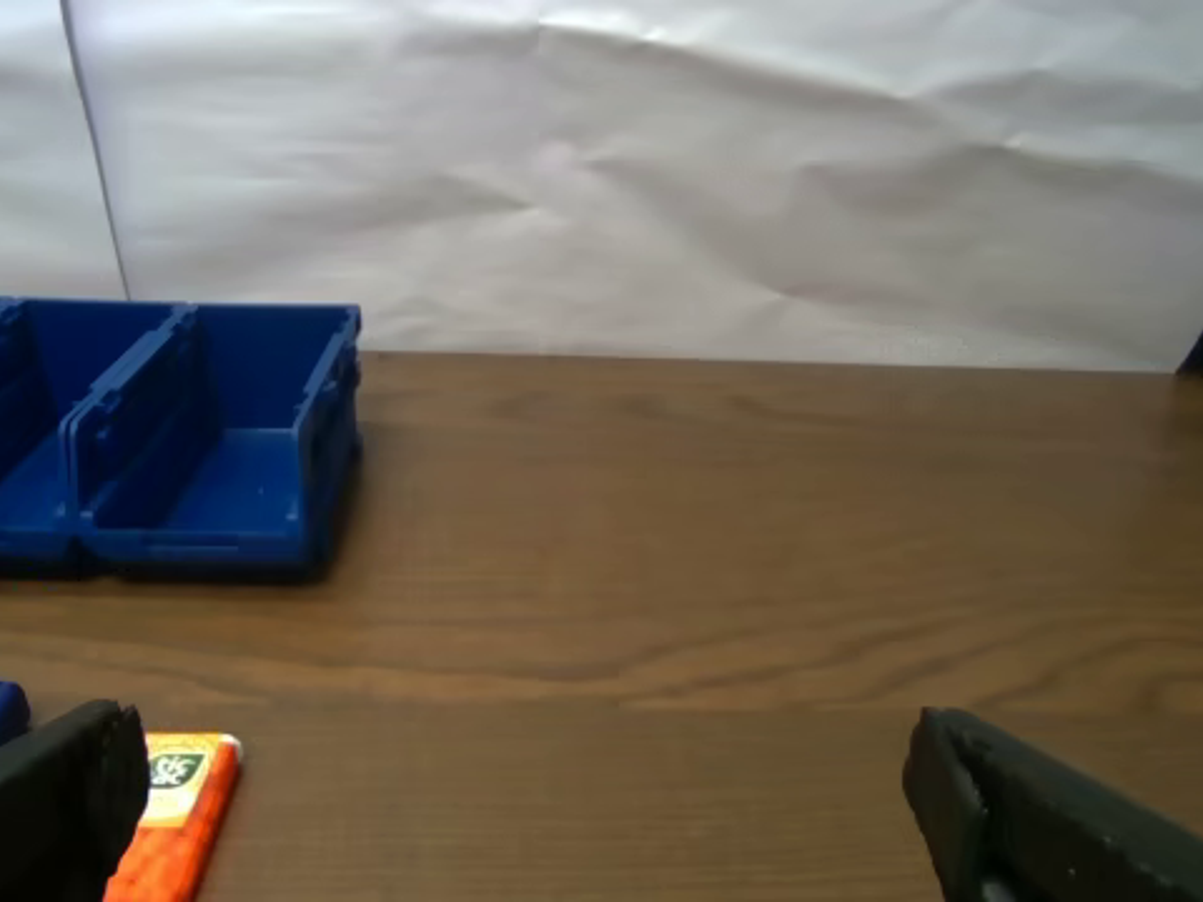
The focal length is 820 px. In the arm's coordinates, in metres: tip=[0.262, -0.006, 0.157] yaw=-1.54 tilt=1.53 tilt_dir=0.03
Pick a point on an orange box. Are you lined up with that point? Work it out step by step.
Orange box: pixel (186, 790)
Where the gripper would land if lowered straight down: below the picture
Error right in the picture ≈ -0.110 m
Error up in the picture ≈ 0.099 m
Picture right, in the arm's axes = (cos(yaw), sin(yaw)) = (cos(-1.54), sin(-1.54)) = (0.031, -1.000)
Picture up, in the arm's axes = (-sin(yaw), cos(yaw)) = (1.000, 0.031)
Move = error right × picture right + error up × picture up = -0.110 × (0.031, -1.000) + 0.099 × (1.000, 0.031) = (0.096, 0.113) m
Goal = tip + move = (0.262, -0.006) + (0.096, 0.113) = (0.358, 0.107) m
Length of the move = √(0.096² + 0.113²) = 0.148 m
Lined up (within 0.02 m)? 0.148 ≥ 0.02, so no
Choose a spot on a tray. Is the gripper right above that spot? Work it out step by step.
Tray: pixel (66, 464)
Where the gripper would land if lowered straight down: below the picture
Error right in the picture ≈ -0.198 m
Error up in the picture ≈ 0.220 m
Picture right, in the arm's axes = (cos(yaw), sin(yaw)) = (cos(-1.54), sin(-1.54)) = (0.031, -1.000)
Picture up, in the arm's axes = (-sin(yaw), cos(yaw)) = (1.000, 0.031)
Move = error right × picture right + error up × picture up = -0.198 × (0.031, -1.000) + 0.220 × (1.000, 0.031) = (0.214, 0.205) m
Goal = tip + move = (0.262, -0.006) + (0.214, 0.205) = (0.476, 0.199) m
Length of the move = √(0.214² + 0.205²) = 0.296 m
Lined up (within 0.02 m)? 0.296 ≥ 0.02, so no
